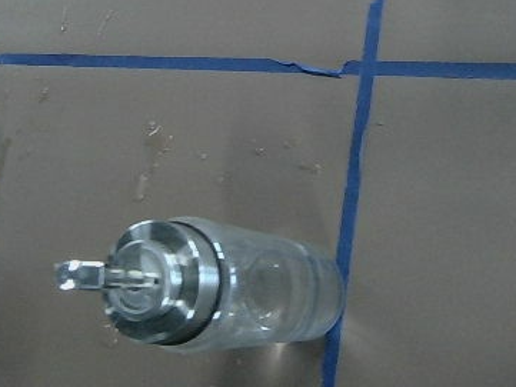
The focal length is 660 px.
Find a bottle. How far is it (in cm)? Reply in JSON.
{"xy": [190, 284], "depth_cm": 27.0}
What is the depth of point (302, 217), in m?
0.430
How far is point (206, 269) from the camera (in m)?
0.278
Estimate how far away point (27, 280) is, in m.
0.511
